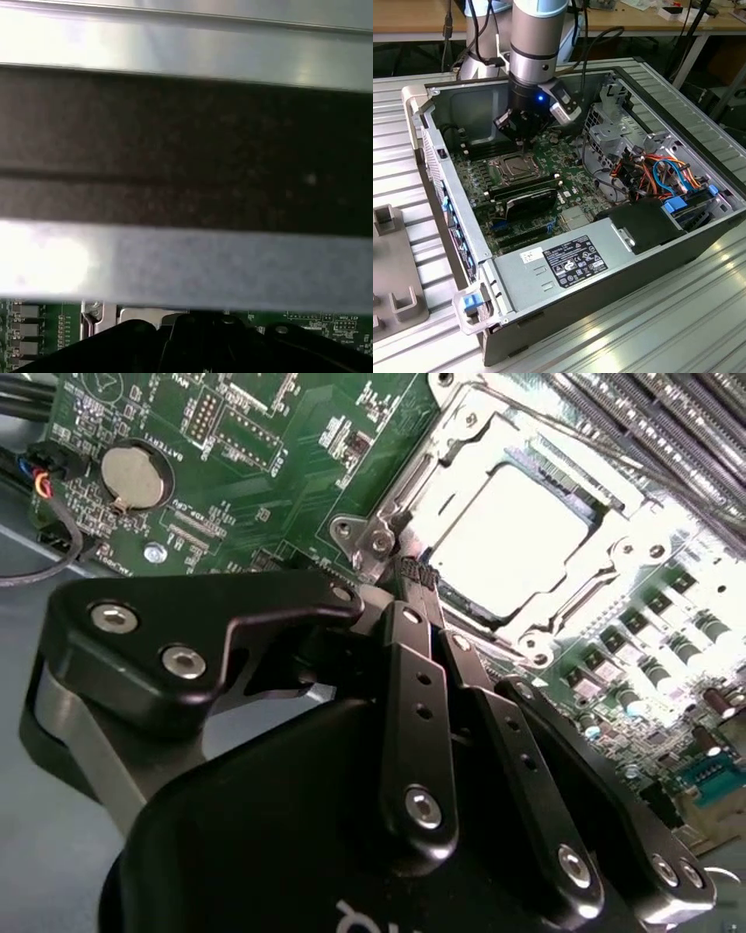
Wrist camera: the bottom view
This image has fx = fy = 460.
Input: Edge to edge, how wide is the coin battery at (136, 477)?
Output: 0.9 inches
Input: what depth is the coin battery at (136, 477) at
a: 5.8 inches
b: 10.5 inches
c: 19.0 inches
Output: a
